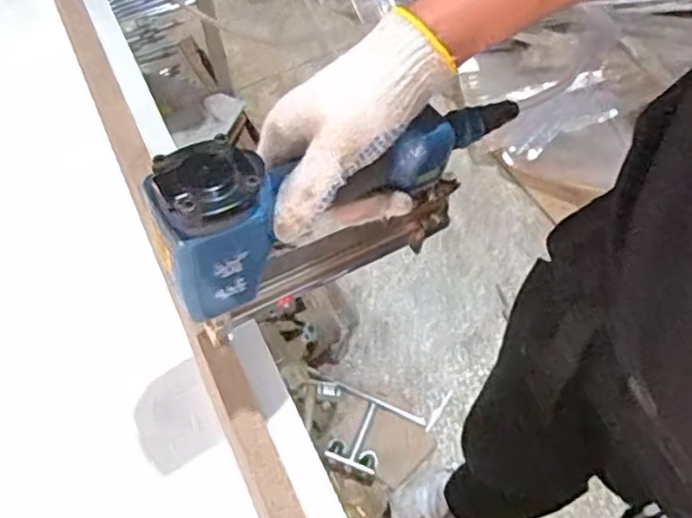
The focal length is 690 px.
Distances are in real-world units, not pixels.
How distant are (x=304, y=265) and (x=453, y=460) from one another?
36.20 inches

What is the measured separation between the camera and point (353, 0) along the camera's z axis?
77.24 inches

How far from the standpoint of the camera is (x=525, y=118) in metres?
1.646

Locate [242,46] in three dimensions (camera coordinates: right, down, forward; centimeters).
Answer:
(-28.2, -58.1, 184.5)

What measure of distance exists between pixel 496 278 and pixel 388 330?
0.265 metres

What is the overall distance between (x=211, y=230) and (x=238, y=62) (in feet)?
5.118

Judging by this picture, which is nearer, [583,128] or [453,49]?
[453,49]

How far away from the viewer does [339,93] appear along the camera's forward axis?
398mm

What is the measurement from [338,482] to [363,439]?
0.090 metres

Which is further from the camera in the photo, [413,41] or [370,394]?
[370,394]

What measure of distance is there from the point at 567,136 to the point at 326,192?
136.7cm

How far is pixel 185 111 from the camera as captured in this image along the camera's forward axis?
161.4 centimetres

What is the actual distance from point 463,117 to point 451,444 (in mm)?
975

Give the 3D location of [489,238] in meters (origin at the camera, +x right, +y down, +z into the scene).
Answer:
(0.322, -0.048, 1.573)

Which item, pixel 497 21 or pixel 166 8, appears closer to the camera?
pixel 497 21

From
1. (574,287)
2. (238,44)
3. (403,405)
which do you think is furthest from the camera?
(238,44)

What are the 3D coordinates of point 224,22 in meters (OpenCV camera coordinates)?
(-0.338, -0.656, 1.871)

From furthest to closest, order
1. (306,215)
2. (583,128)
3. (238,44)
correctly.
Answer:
(238,44), (583,128), (306,215)

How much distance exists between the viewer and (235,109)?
1.675 meters

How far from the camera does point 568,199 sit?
1580mm

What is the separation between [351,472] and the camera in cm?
130.6

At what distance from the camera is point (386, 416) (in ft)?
4.474

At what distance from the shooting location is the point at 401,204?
17.70 inches
